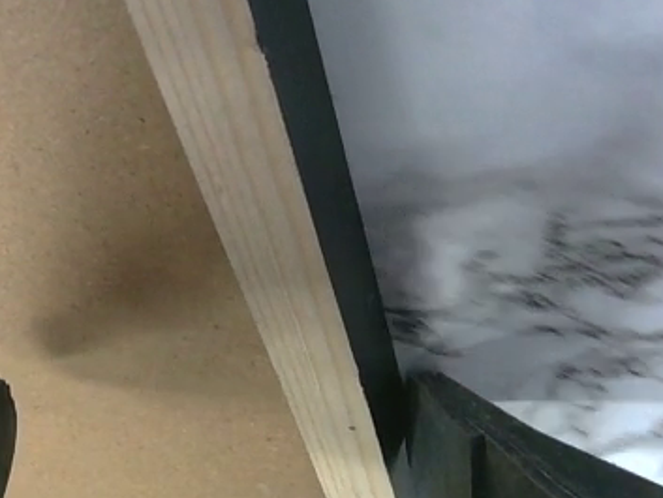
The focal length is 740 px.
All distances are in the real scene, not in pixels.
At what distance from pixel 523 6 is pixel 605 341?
6.3 centimetres

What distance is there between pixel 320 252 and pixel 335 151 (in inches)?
0.63

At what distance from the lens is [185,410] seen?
6.67 inches

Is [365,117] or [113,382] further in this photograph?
[113,382]

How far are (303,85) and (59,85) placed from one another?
43mm

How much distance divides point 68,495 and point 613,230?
0.558 feet

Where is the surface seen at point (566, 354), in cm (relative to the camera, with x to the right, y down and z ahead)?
(4.2, 1.9, 13.7)

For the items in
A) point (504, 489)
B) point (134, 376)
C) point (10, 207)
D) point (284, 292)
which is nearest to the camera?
point (504, 489)

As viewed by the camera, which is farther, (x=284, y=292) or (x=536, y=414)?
(x=536, y=414)

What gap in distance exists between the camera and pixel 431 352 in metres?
0.14

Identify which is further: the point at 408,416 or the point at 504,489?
the point at 408,416

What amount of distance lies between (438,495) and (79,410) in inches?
3.83

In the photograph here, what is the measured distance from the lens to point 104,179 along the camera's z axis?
0.13m

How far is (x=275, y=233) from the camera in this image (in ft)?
0.36

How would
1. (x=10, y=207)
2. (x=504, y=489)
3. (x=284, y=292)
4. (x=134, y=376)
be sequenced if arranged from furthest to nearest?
1. (x=134, y=376)
2. (x=10, y=207)
3. (x=284, y=292)
4. (x=504, y=489)

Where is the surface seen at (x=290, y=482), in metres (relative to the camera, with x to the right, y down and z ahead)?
(-0.010, 0.058, 0.180)

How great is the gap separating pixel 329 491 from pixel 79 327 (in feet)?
0.21

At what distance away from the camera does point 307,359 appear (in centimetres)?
12.6

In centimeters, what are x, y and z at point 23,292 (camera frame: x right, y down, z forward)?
(-6.7, 0.9, 15.3)

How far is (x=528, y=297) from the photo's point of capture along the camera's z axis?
0.427ft

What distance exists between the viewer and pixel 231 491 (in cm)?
18.9

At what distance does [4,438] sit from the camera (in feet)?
0.43

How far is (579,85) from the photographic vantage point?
103 millimetres
